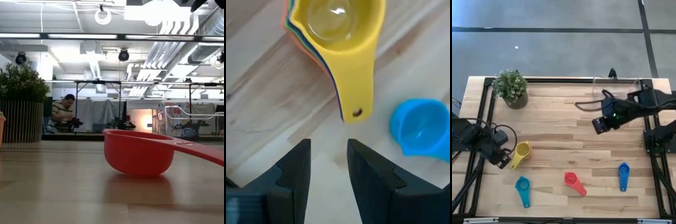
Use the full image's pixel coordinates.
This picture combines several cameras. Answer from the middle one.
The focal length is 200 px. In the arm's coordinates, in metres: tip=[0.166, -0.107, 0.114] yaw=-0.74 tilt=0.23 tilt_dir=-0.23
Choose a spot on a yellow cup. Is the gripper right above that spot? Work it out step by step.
Yellow cup: pixel (340, 25)
Spot straight below the gripper: (300, 104)
Offset right in the image ≈ 0.030 m
Offset up in the image ≈ 0.078 m
Image right, in the arm's axes = (cos(yaw), sin(yaw)) = (cos(-0.74), sin(-0.74)) = (0.738, -0.674)
Image up, in the arm's axes = (-sin(yaw), cos(yaw)) = (0.674, 0.738)
Move = offset right × image right + offset up × image up = 0.030 × (0.738, -0.674) + 0.078 × (0.674, 0.738) = (0.075, 0.037) m
Goal = tip + move = (0.166, -0.107) + (0.075, 0.037) = (0.241, -0.070) m
Length of the move = √(0.075² + 0.037²) = 0.084 m
Lined up (within 0.02 m)? 0.084 ≥ 0.02, so no
